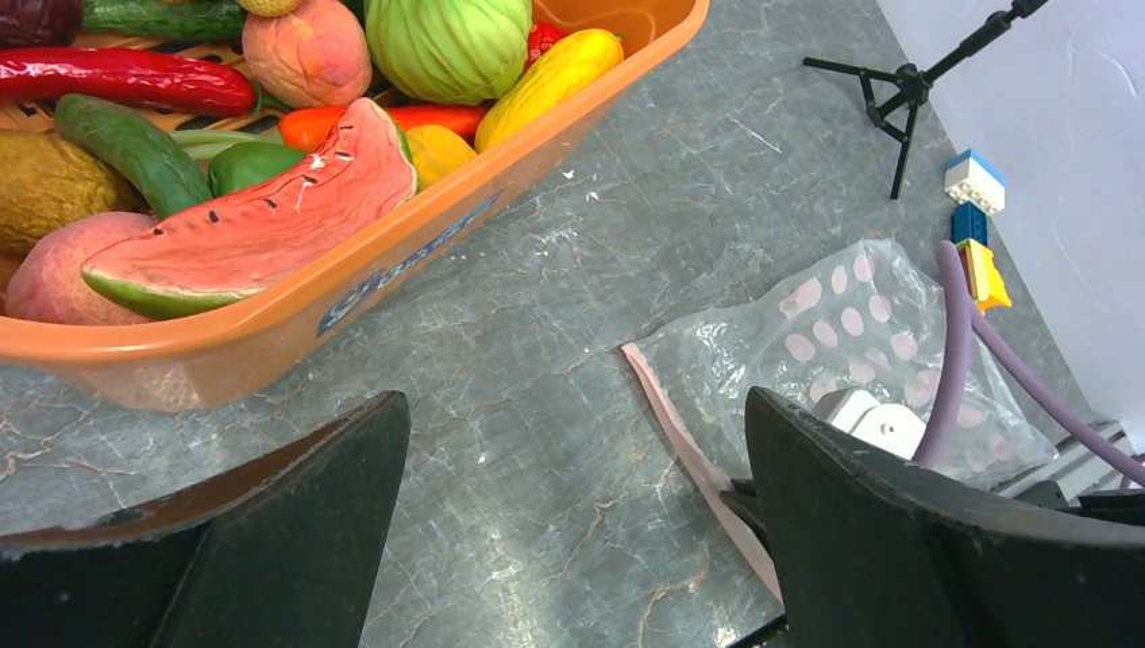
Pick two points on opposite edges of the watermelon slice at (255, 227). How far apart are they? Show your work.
Physical span ≈ 13.5 cm
Opposite edges: (122, 306), (404, 140)
Span in the image = √((404 − 122)² + (306 − 140)²) = 327 px
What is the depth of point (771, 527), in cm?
12.5
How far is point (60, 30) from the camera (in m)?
0.277
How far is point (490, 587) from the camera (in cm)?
32.3
